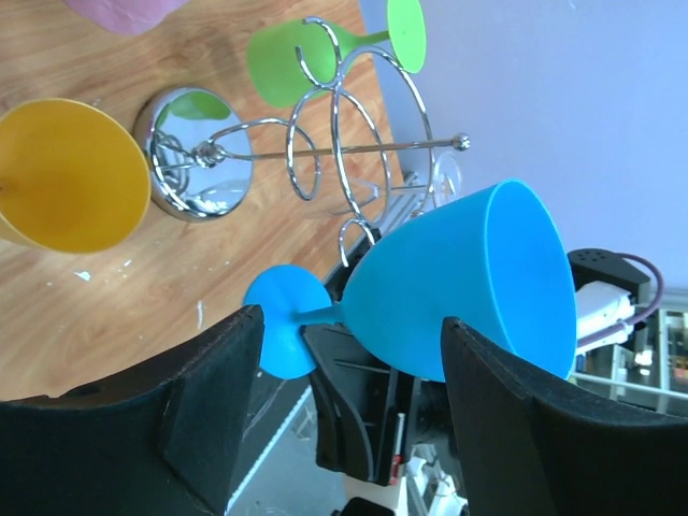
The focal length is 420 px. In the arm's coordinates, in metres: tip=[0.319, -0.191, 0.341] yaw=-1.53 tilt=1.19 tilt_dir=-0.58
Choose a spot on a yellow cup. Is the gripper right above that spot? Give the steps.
Yellow cup: at (75, 182)
Where the gripper would land: (14, 274)
Offset right in the picture ~ 0.003 m
Offset up in the picture ~ 0.067 m
Picture right, in the arm's axes = (cos(yaw), sin(yaw)) = (cos(-1.53), sin(-1.53)) = (0.041, -0.999)
Picture up, in the arm's axes = (-sin(yaw), cos(yaw)) = (0.999, 0.041)
Move = offset right * picture right + offset up * picture up = 0.003 * (0.041, -0.999) + 0.067 * (0.999, 0.041) = (0.067, 0.000) m
Target = tip + move = (0.319, -0.191) + (0.067, 0.000) = (0.386, -0.191) m
Distance to move = sqrt(0.067**2 + 0.000**2) = 0.067 m
Lined up (within 0.02 m)? 0.067 >= 0.02, so no
